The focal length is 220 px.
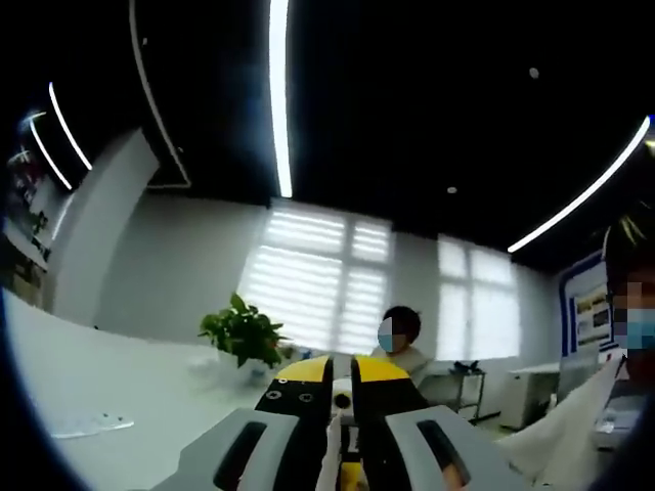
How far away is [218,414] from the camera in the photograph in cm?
36.7

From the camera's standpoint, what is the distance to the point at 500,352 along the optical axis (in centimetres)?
229.5

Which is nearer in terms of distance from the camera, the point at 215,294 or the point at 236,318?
the point at 236,318

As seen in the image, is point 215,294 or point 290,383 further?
point 215,294

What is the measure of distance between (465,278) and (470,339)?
2.809 feet

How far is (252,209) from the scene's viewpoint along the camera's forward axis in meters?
2.709

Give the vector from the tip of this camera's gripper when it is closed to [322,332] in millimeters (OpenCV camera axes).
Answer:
(-167, 752, 2127)

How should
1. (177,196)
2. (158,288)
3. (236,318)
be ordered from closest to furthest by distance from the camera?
(236,318), (158,288), (177,196)

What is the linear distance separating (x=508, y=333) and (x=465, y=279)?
1.200 m

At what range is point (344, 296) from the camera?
8.055 feet

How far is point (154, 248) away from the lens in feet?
7.269

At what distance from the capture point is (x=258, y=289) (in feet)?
7.632

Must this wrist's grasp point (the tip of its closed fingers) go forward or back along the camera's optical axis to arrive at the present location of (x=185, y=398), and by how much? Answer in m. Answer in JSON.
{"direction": "forward", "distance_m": 0.250}

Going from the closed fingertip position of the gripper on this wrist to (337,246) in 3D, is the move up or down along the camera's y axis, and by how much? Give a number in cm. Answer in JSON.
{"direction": "up", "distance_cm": 20.9}

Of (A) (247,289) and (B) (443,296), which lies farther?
(B) (443,296)

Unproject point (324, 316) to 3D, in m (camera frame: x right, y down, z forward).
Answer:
(-0.149, 0.634, 2.325)

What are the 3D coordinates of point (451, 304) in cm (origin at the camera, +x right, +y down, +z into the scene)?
(148.0, 59.5, 252.2)

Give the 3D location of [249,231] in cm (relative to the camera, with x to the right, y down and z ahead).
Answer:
(-112.9, -34.2, 256.8)

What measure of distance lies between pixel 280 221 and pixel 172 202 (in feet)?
6.225

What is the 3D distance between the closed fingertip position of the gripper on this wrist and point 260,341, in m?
0.750

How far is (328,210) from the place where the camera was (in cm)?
289.6

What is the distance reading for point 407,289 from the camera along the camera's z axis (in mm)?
2543

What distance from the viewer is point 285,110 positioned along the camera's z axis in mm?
1404

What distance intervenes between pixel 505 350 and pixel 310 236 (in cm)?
329.5

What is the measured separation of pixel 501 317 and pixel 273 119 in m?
3.785

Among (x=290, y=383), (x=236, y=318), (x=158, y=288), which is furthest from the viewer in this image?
(x=158, y=288)

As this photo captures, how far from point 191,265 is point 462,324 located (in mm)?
3524
